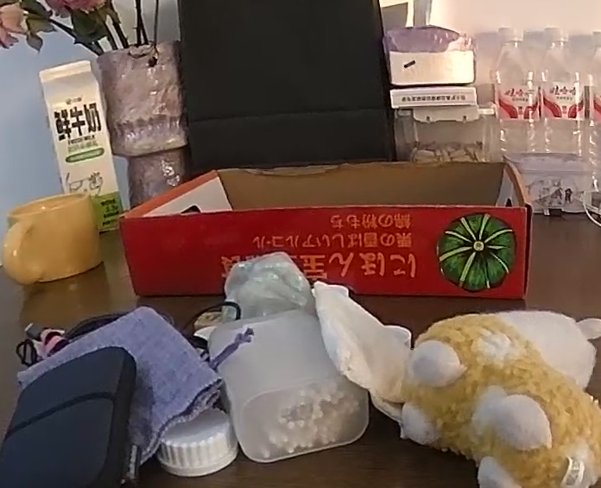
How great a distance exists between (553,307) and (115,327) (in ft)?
1.023

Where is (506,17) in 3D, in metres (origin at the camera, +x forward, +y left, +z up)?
(0.811, -0.278, 0.319)

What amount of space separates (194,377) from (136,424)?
0.124 feet

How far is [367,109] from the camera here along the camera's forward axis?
768 mm

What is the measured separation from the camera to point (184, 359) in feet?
1.092

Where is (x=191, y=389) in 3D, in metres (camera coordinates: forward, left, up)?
(0.301, 0.053, -0.069)

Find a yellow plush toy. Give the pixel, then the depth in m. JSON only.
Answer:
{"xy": [508, 424], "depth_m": 0.228}

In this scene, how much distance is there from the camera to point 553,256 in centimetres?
56.8

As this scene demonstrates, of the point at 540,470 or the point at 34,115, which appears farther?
the point at 34,115

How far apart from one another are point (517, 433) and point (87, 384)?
0.670 feet

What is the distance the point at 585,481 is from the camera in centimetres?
22.0

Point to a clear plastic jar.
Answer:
(296, 394)

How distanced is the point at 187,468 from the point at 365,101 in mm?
574

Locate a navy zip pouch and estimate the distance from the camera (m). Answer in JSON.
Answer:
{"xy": [63, 450], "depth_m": 0.252}

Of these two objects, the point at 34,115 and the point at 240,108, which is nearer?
the point at 240,108

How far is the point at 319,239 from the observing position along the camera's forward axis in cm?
49.2

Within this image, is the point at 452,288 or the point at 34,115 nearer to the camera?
the point at 452,288

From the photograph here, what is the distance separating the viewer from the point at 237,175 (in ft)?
2.408

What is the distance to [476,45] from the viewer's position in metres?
0.817

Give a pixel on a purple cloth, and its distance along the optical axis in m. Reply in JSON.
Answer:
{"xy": [162, 364], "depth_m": 0.341}

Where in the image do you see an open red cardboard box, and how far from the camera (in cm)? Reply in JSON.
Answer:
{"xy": [326, 260], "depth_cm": 49.5}

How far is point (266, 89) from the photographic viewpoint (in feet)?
2.616
